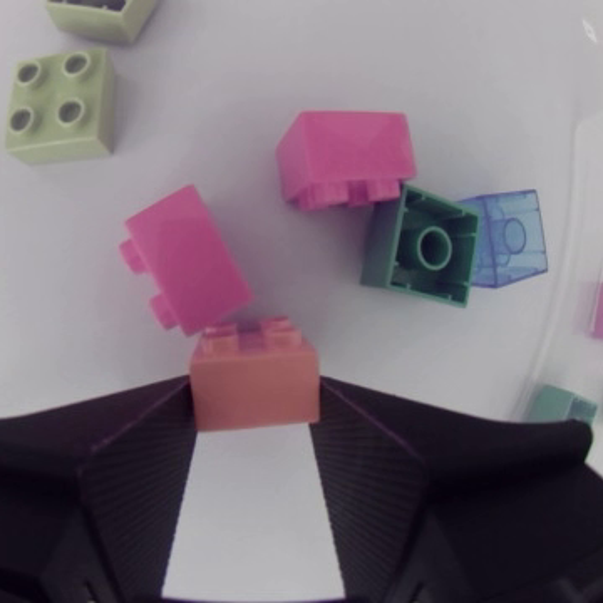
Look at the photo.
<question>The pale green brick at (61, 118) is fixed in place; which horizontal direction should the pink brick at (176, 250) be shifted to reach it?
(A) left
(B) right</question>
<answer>A</answer>
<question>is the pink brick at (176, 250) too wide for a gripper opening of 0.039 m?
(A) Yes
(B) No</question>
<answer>B</answer>
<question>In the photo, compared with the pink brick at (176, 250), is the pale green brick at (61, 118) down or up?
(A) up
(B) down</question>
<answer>A</answer>
